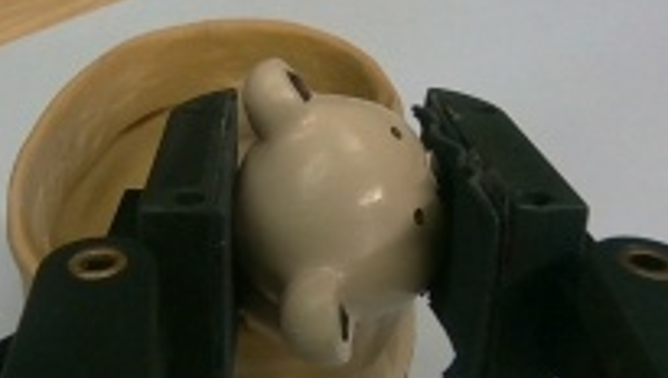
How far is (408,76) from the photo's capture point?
245 millimetres

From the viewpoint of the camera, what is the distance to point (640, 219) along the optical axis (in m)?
0.21

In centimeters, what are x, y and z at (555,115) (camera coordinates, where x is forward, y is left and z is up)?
(23.9, -7.2, 2.5)

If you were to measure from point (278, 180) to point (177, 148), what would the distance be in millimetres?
13

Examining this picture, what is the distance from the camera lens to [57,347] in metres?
0.06

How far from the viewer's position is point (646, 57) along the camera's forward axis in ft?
0.85

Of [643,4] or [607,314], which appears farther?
[643,4]

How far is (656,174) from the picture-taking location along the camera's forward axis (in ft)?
0.74

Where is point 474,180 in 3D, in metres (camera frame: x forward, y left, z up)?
(0.085, -0.016, 0.001)

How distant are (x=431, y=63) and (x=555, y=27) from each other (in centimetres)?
5.2

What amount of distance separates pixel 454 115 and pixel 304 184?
0.03 m

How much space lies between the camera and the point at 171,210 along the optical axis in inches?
2.88

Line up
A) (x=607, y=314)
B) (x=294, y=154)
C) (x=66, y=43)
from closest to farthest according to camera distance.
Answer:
(x=607, y=314) < (x=294, y=154) < (x=66, y=43)

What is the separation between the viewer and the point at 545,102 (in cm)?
24.2

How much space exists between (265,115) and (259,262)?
20 mm

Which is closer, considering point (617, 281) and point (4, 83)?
point (617, 281)

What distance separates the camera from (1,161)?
211mm

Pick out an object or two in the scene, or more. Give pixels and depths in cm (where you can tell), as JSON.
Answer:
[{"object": "bear-head lid", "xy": [340, 210], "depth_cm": 8.6}, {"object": "tan cup", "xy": [79, 128]}]
